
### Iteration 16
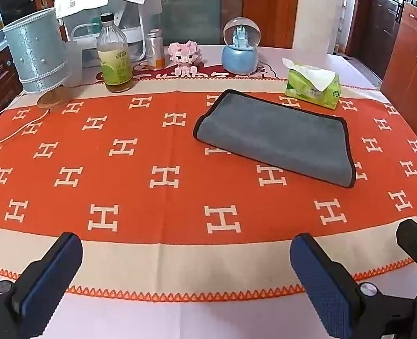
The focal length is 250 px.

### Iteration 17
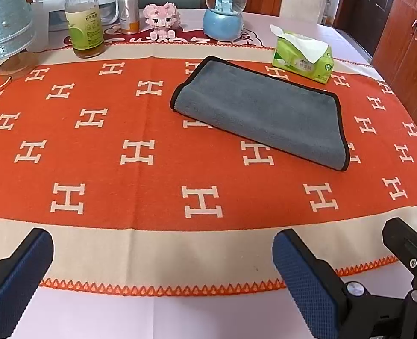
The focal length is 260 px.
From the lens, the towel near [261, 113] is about 0.43 m away.
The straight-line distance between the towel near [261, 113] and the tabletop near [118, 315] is 0.36 m.
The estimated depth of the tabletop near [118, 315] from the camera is 0.24 m.
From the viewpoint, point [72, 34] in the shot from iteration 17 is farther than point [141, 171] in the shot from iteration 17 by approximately 0.10 m.
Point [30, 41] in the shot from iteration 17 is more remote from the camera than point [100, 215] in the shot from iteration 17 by 0.11 m.
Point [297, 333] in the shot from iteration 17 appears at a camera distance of 0.25 m.
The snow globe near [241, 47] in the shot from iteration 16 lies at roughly 0.59 m from the camera.
